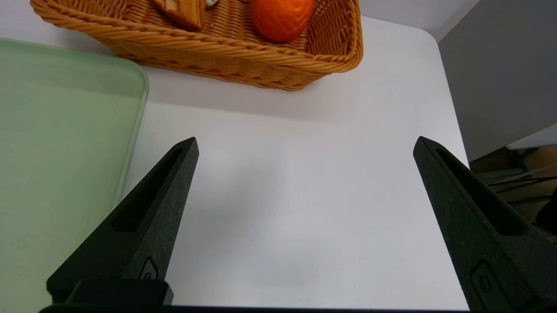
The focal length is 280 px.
The camera is separated from the spot at pixel (43, 35) by 30.8 cm.
From the look of it, the spot at pixel (408, 135) is 36.5 cm from the camera.
distance from the spot at pixel (379, 237) to the spot at pixel (332, 160) is roughly 9.8 cm
The spot at pixel (379, 237) is more remote from the camera than the spot at pixel (215, 265) by 4.5 cm.
A straight line from the spot at pixel (458, 230) to the spot at pixel (215, 265) would be 21.6 cm long.
From the lens, the spot at pixel (374, 174) is about 33.0 cm away.
The spot at pixel (458, 230) sits 8.7 cm from the camera.
